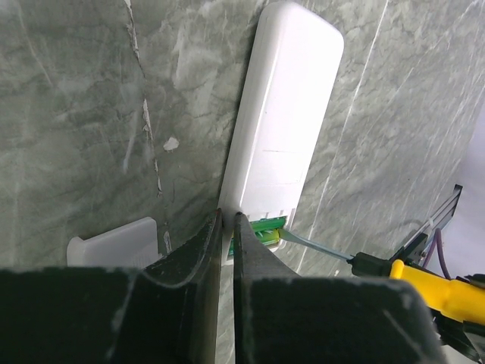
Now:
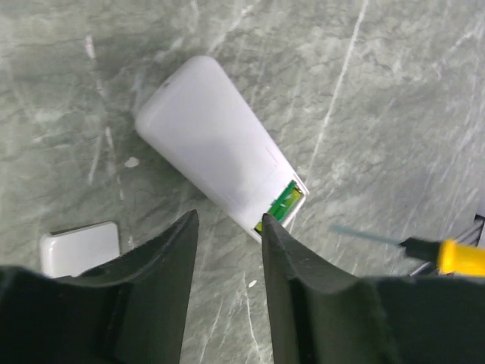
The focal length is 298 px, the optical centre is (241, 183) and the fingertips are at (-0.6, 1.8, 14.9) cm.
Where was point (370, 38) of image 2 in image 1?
[401, 0]
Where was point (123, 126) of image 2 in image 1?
[163, 98]
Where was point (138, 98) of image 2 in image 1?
[180, 63]
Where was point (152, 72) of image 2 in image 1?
[197, 28]
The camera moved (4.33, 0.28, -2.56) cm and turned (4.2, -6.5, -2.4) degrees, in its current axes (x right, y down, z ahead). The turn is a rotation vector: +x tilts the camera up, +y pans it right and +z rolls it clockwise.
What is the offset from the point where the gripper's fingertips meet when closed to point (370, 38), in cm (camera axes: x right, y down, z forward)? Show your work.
Same point in image 1: (401, 0)
Lens distortion: small
With the camera's turn undone = (401, 0) rotated by (-4.2, 6.5, 2.4) degrees = (447, 25)
Shift in x = 447 - 370 = 77 px
Pixels from centre = 447 - 241 = 206 px
Depth = (focal length × move right - pixels from centre × move ahead) / shift = (298 × 4.33 - 206 × (-2.56)) / 77 = (1290.34 - (-527.36)) / 77 = 1817.7 / 77 = 23.6 cm
Right of the camera ≈ 10.3 cm
Down from the camera ≈ -11.7 cm
Offset = (right, down, depth) - fingertips = (10.3, -11.7, 23.6) - (-0.6, 1.8, 14.9) = (10.9, -13.5, 8.7) cm
Would the fingertips close on that exact spot? no
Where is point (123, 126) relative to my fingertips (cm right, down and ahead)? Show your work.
Same point in image 1: (163, 98)
Lens distortion: small
With the camera's turn undone = (163, 98) rotated by (-4.2, 6.5, 2.4) degrees = (202, 120)
Shift in x = 202 - 123 = 79 px
Pixels from centre = 202 - 241 = -39 px
Depth = (focal length × move right - pixels from centre × move ahead) / shift = (298 × 4.33 - (-39) × (-2.56)) / 79 = (1290.34 - 99.84) / 79 = 1190.5 / 79 = 15.1 cm
Right of the camera = (x - centre x) × depth / focal length = (123 - 241) × 15.1 / 298 = -6.0 cm
Down from the camera = (y - centre y) × depth / focal length = (126 - 183) × 15.1 / 298 = -2.9 cm
Offset = (right, down, depth) - fingertips = (-6.0, -2.9, 15.1) - (-0.6, 1.8, 14.9) = (-5.4, -4.7, 0.2) cm
Would the fingertips close on that exact spot? no
